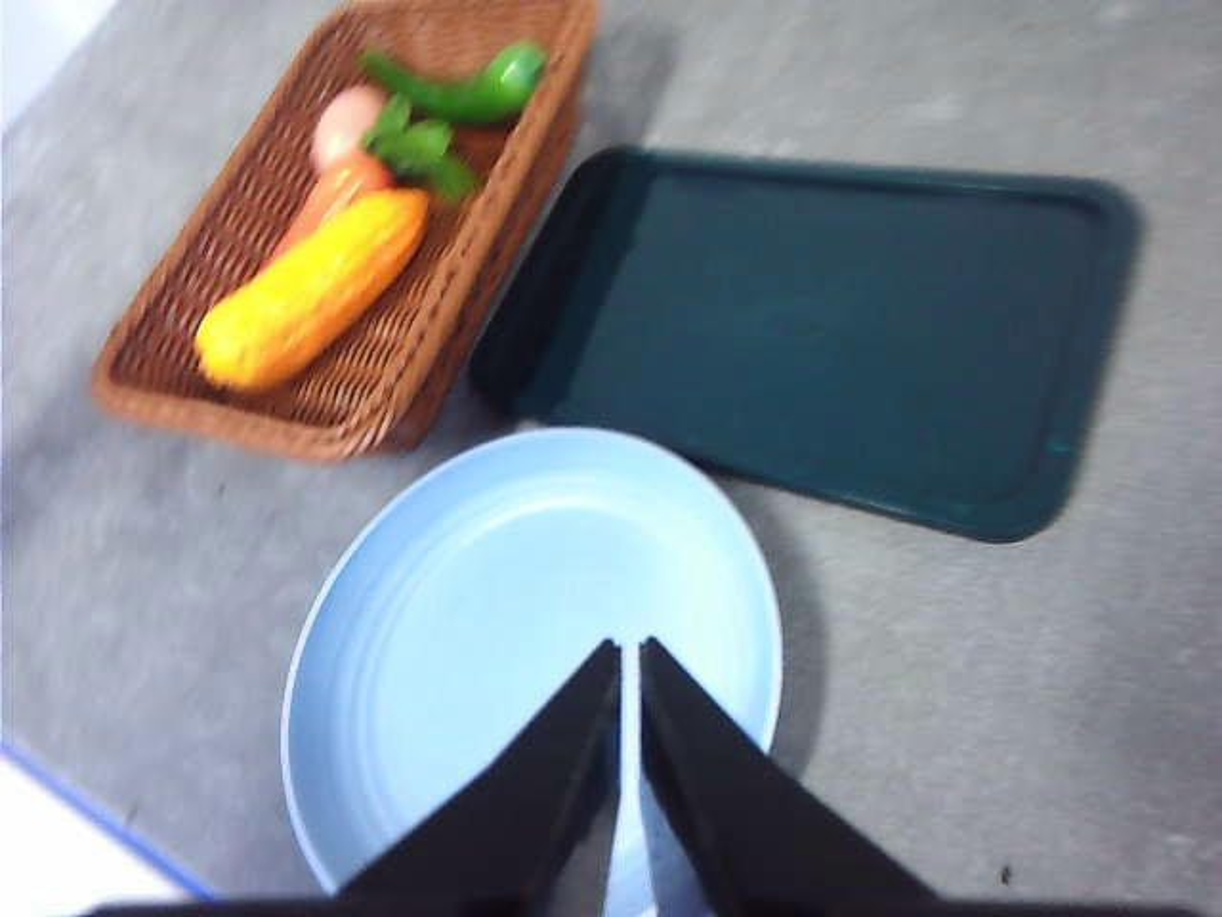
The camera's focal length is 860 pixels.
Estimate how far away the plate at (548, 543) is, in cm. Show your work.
Physical size ~ 19.3 cm
Edge pixels: (284, 709), (758, 551)
Size in pixels = sqrt((758 - 284)**2 + (709 - 551)**2) = 500 px
Distance from the camera = focal length * physical size / size in pixels = 860 * 19.3 / 500 = 33.2 cm
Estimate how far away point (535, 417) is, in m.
0.391
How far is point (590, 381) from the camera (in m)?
0.391
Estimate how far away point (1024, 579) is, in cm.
29.3
